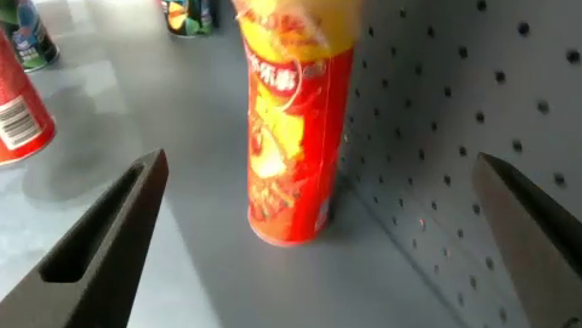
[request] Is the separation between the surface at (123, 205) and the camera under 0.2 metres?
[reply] yes
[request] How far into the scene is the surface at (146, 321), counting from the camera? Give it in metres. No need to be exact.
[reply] 0.28 metres
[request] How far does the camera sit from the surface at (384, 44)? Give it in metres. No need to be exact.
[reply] 0.26 metres
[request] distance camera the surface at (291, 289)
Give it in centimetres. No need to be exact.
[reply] 31 centimetres
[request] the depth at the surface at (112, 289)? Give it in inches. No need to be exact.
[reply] 3 inches
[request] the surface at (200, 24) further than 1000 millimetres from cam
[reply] no
